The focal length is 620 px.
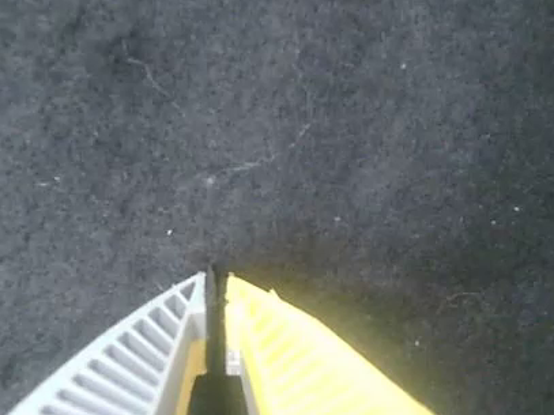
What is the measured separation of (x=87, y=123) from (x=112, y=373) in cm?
5.7

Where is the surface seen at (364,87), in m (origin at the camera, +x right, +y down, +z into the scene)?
(0.018, -0.025, 0.130)

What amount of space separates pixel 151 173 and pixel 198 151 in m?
0.01

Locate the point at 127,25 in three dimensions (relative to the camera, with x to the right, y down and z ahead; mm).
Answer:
(-31, -38, 128)

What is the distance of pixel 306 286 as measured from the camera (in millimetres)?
133

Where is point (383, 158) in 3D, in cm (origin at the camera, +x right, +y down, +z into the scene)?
(2.3, -1.0, 13.1)

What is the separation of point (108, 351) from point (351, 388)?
0.04 m

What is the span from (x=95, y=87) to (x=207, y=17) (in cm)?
2.8

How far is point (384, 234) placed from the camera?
0.432 feet

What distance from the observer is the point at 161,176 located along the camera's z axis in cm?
13.1

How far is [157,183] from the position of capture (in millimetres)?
132

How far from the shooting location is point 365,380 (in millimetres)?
92

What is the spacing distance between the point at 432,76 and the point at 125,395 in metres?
0.09

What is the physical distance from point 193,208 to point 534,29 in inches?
3.17

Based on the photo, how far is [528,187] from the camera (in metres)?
0.13

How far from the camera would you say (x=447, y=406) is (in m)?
0.14

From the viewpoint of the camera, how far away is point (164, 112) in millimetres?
130

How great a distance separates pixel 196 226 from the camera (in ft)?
0.43
